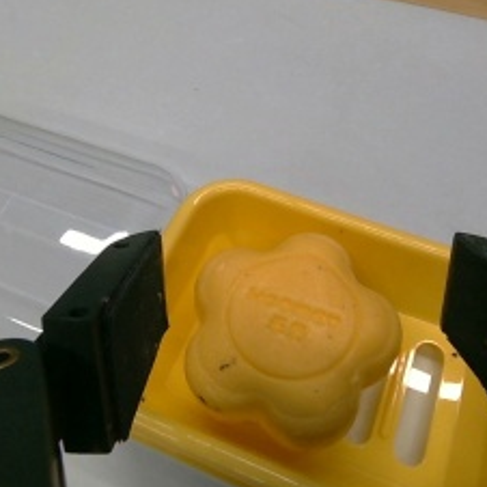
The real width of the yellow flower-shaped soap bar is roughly 57 mm.
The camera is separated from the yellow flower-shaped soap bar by 128 mm.
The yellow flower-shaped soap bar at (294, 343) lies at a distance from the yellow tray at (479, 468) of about 70 mm.
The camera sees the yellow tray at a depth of 140 mm.
